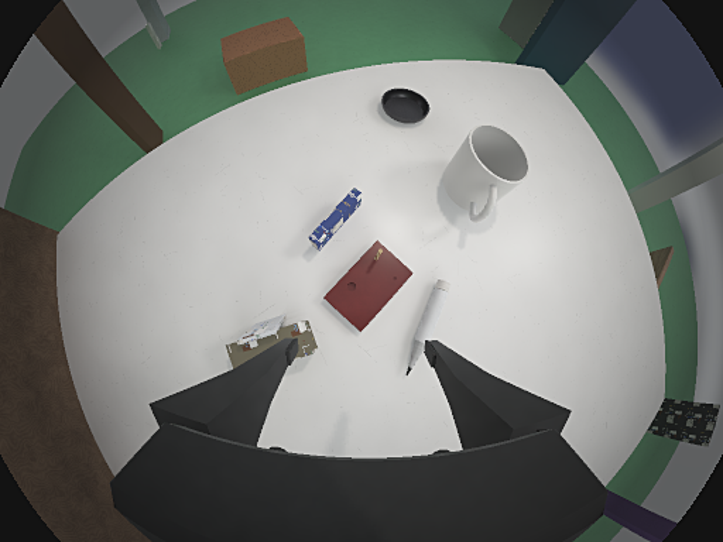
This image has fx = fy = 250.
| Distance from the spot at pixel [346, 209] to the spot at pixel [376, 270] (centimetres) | 8 cm |
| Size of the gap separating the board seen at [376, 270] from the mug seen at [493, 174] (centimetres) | 10 cm |
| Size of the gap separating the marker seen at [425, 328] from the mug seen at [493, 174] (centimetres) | 8 cm |
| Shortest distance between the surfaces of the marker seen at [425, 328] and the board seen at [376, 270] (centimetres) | 3 cm |
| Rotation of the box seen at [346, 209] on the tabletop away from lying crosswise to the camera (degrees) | 51° |
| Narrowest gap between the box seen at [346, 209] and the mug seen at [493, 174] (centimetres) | 13 cm |
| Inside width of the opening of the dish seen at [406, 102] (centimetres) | 7 cm |
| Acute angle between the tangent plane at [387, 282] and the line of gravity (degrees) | 89° |
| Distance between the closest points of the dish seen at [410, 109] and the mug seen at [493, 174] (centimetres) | 8 cm |
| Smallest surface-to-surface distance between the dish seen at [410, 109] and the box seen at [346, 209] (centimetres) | 15 cm |
